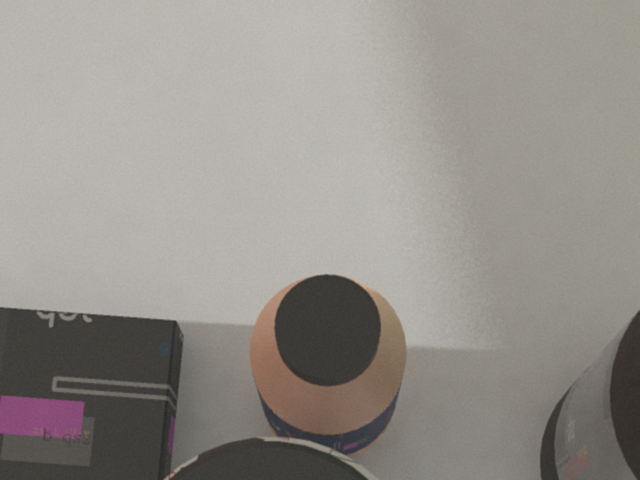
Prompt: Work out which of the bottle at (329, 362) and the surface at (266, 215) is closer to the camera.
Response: The bottle at (329, 362)

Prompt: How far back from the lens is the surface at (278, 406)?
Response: 487 millimetres

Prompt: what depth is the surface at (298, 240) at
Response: 593 millimetres

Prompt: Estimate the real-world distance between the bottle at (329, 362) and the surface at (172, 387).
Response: 119 millimetres

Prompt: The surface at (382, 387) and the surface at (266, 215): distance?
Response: 130 millimetres

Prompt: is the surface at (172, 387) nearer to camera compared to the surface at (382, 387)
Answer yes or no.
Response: No

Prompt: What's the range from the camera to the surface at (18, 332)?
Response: 554 millimetres

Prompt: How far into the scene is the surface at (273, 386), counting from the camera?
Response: 483 millimetres

